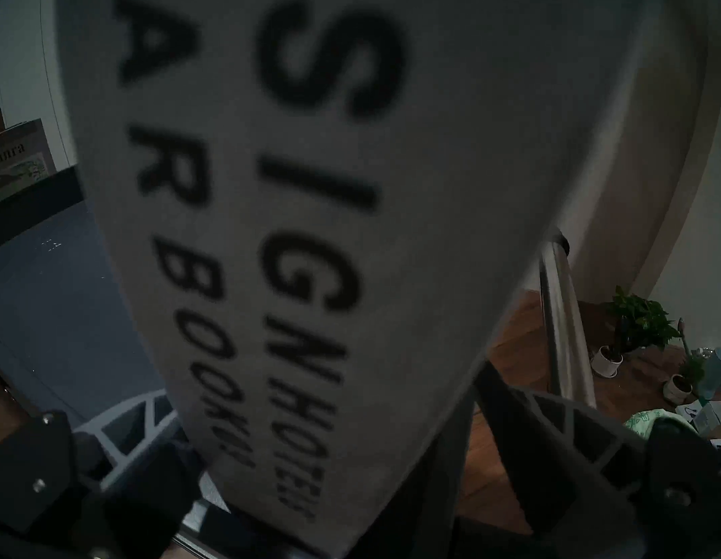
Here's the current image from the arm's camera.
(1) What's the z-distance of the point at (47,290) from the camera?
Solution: 28.8cm
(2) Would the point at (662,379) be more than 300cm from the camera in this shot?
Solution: no
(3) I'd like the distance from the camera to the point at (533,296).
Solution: 163.4cm
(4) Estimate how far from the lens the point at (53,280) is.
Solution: 30.2cm
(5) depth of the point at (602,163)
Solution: 127.4cm
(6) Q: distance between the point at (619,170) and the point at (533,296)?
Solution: 70.6cm
